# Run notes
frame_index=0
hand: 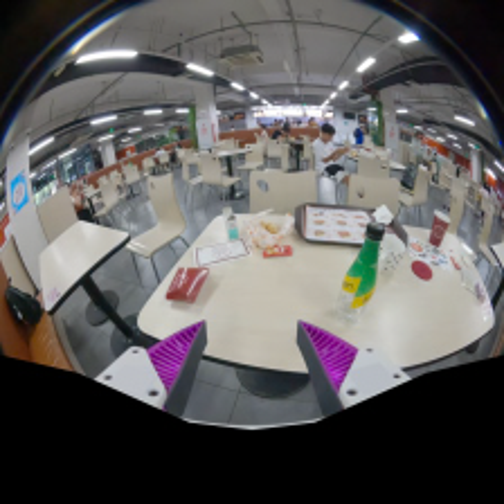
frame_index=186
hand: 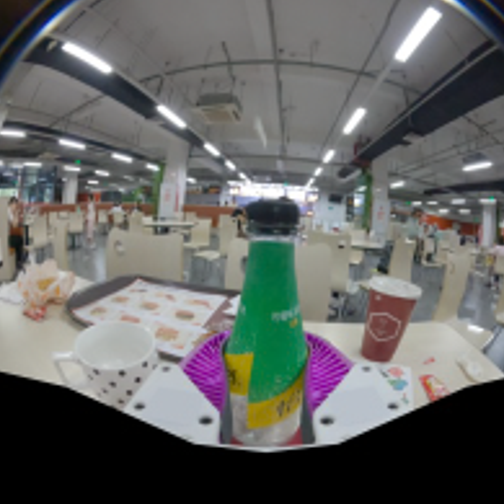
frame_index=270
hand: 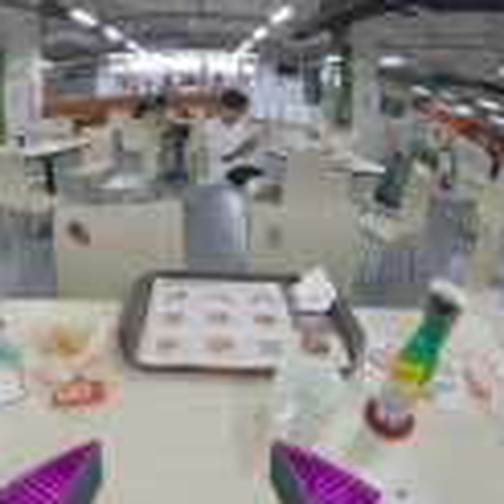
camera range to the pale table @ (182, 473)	362 mm
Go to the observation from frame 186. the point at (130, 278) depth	561 mm
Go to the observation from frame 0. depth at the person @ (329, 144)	2289 mm
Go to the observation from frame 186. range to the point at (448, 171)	4663 mm
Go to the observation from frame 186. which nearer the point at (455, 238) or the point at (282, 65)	The point at (282, 65)
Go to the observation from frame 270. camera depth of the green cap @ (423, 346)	429 mm
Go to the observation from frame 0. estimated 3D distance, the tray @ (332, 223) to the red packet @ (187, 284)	539 mm
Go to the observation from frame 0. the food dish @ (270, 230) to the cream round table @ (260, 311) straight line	280 mm
